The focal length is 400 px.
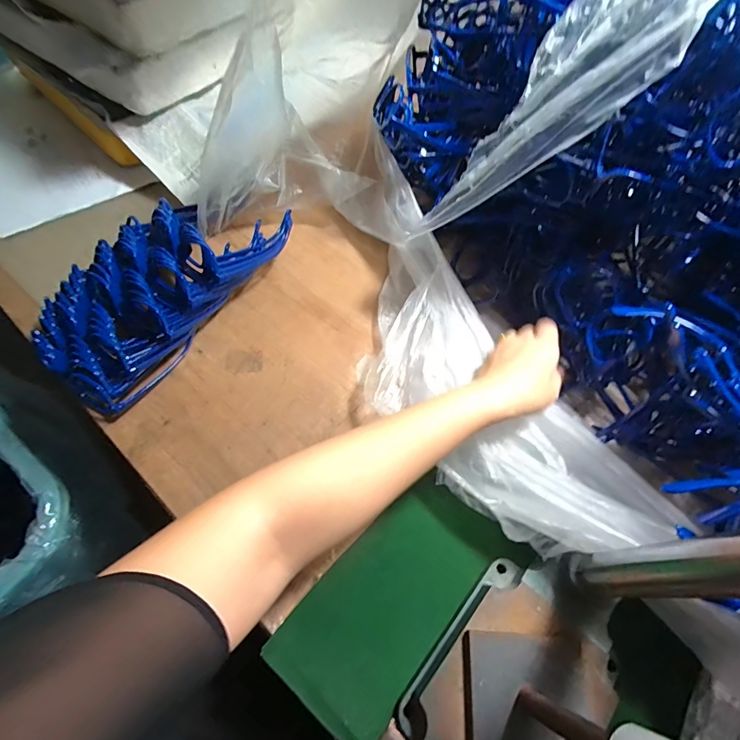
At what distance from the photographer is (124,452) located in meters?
0.396

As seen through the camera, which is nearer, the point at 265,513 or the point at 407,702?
the point at 265,513

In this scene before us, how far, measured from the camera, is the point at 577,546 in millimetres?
310

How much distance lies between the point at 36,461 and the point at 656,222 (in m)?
0.736

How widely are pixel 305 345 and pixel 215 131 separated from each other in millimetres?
243

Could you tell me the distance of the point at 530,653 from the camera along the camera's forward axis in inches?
11.48

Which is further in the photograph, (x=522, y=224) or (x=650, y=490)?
(x=522, y=224)

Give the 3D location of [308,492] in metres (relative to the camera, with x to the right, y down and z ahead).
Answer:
(-0.038, 0.075, 0.246)

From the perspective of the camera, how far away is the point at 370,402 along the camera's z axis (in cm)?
38.9

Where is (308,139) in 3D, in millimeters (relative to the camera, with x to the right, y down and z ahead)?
(-81, -304, 530)

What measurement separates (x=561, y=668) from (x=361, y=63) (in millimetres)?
599

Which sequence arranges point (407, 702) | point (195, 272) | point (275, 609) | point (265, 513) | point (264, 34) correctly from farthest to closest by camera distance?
point (195, 272) → point (264, 34) → point (275, 609) → point (407, 702) → point (265, 513)

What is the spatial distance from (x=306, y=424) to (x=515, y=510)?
0.209m

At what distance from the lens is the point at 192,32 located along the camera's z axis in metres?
0.489

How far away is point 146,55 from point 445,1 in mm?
343

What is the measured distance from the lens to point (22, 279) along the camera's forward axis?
54.0cm

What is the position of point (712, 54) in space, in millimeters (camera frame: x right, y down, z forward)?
(226, -209, 266)

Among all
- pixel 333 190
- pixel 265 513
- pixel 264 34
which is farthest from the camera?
pixel 333 190

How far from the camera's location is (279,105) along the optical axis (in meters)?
0.444

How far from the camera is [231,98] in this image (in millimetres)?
403

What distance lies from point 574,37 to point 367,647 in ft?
1.705

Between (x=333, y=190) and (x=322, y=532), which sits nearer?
(x=322, y=532)

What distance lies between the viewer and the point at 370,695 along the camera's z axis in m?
0.306
